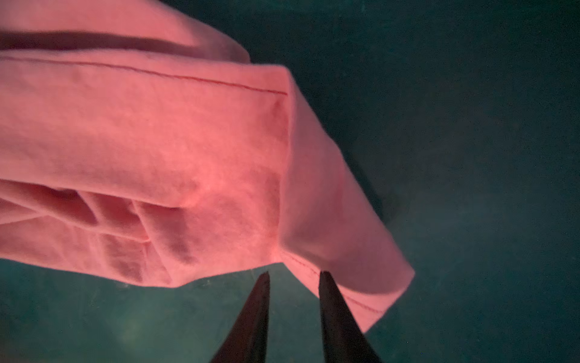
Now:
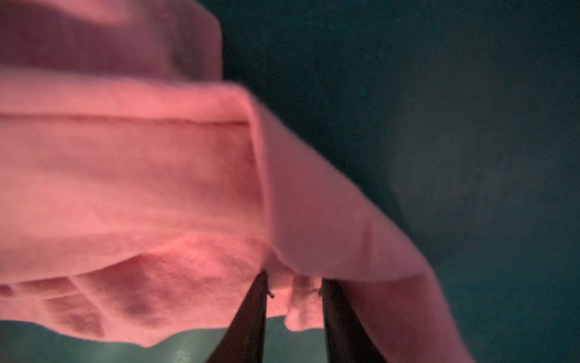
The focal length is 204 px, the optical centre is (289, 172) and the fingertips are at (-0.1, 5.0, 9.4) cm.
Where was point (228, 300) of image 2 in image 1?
[240, 251]
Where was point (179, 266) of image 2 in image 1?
[207, 222]
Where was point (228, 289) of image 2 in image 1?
[241, 242]
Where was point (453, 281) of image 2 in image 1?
[403, 233]
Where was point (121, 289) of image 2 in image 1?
[169, 231]
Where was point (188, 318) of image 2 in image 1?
[211, 260]
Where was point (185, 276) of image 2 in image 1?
[210, 229]
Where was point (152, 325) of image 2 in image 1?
[186, 261]
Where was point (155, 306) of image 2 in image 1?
[190, 248]
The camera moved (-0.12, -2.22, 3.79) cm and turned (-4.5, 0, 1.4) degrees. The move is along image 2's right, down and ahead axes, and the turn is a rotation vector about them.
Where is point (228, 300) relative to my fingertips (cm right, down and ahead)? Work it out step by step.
Same point in image 1: (240, 251)
Lens distortion: small
With the camera's turn undone = (240, 251) rotated by (4.5, 0, -1.4) degrees = (243, 234)
Parallax in y = 234 - 300 = -66 px
Pixels from centre = 234 - 172 = 62 px
Depth = (focal length * move down - pixels from centre * move ahead) / parallax = (204 * (-2.22) - 62 * 3.79) / (-66) = (-452.88 - 234.98) / (-66) = -687.86 / (-66) = 10.4 cm
Right of the camera ≈ -3.1 cm
Down from the camera ≈ 6.1 cm
From the fingertips = (right, down, depth) - fingertips = (-3.1, 6.1, 10.4) - (-0.1, 5.0, 9.4) = (-3.0, 1.1, 1.0) cm
Would the fingertips close on that exact spot? maybe
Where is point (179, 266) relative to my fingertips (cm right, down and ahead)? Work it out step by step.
Same point in image 1: (207, 222)
Lens distortion: small
With the camera's turn undone = (207, 222) rotated by (4.5, 0, -1.4) degrees = (209, 207)
Parallax in y = 207 - 266 = -59 px
Pixels from centre = 207 - 172 = 35 px
Depth = (focal length * move down - pixels from centre * move ahead) / parallax = (204 * (-2.22) - 35 * 3.79) / (-59) = (-452.88 - 132.65) / (-59) = -585.53 / (-59) = 9.9 cm
Right of the camera ≈ -5.4 cm
Down from the camera ≈ 4.3 cm
From the fingertips = (right, down, depth) - fingertips = (-5.4, 4.3, 9.9) - (-0.1, 5.0, 9.4) = (-5.3, -0.7, 0.5) cm
Would the fingertips close on that exact spot? no
